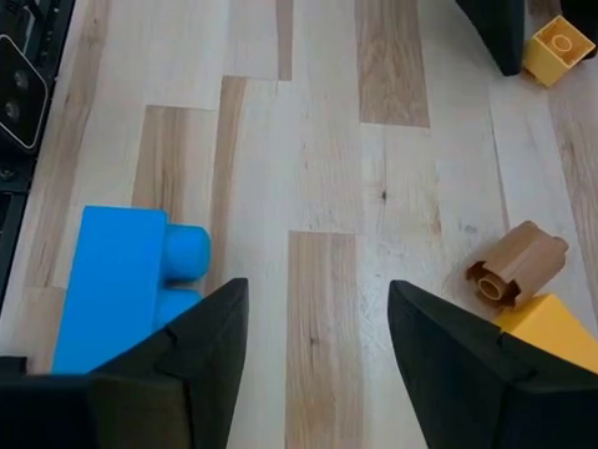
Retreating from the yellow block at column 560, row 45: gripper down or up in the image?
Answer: down
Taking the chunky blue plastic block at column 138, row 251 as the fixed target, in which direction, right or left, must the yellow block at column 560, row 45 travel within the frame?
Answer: left
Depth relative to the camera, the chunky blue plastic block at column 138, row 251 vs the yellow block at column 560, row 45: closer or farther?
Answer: closer
